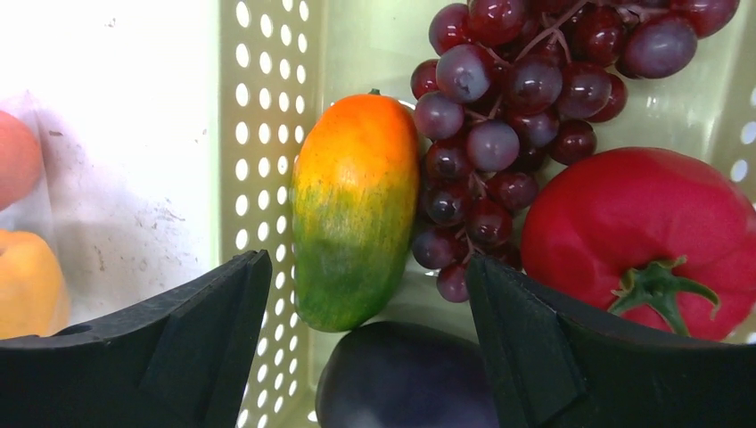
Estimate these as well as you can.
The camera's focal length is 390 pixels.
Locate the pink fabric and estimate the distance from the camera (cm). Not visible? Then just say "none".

none

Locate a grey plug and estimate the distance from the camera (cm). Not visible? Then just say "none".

none

Does this frame include the green-orange mango? (yes/no)

Yes

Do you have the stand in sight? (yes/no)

No

i need the depth for the dark eggplant
Not visible? Then just say "none".

16.8 centimeters

Can you see the red tomato? (yes/no)

Yes

